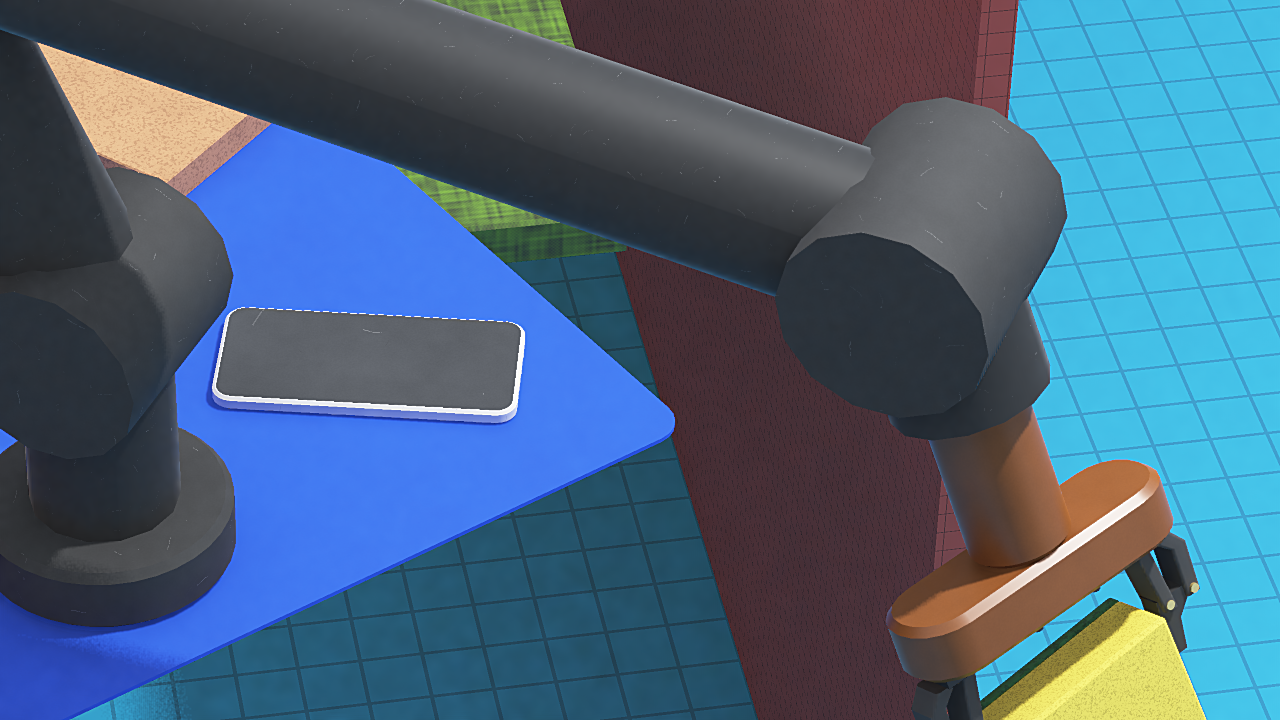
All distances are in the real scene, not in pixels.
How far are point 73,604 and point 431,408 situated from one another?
0.231m

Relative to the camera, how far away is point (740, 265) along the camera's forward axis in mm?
2021

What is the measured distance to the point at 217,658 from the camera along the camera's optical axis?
133.20 inches

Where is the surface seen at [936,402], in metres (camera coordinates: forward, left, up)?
(2.004, -0.126, -0.018)

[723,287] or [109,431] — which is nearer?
[109,431]

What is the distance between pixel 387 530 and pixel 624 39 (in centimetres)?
131.7

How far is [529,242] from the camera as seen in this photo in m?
2.539

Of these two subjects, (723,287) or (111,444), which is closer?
(111,444)

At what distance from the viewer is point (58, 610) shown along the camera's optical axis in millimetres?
2268

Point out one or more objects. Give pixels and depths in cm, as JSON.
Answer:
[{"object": "phone", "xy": [369, 365], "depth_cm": 241.9}]

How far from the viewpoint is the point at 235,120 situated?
8.388 ft

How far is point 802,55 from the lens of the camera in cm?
295.3

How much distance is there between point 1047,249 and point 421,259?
21.73 inches

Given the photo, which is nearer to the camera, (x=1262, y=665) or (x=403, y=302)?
(x=403, y=302)

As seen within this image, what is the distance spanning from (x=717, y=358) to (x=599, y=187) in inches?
52.67

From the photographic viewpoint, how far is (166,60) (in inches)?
81.44

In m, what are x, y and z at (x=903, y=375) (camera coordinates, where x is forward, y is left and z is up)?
(2.002, -0.111, -0.007)

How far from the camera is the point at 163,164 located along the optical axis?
2525mm
